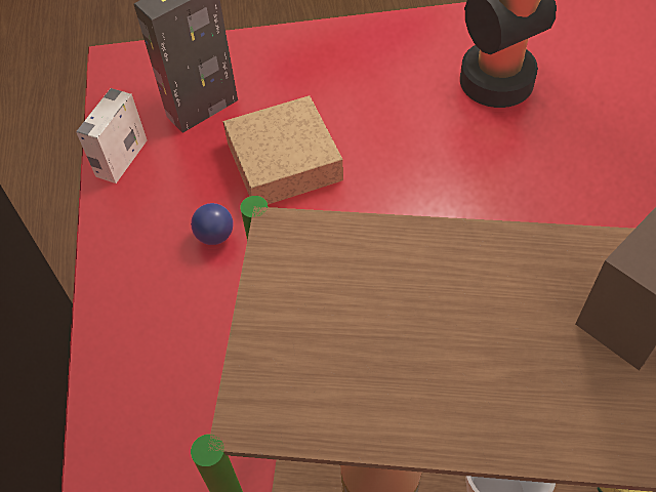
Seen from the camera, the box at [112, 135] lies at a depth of 0.877 m.
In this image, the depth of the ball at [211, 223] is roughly 0.827 m.
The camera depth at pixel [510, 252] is 0.497 m.
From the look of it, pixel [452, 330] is 0.467 m from the camera.
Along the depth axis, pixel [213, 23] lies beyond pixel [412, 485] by 0.313 m.
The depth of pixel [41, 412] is 1.324 m.
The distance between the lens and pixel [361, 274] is 0.492 m.
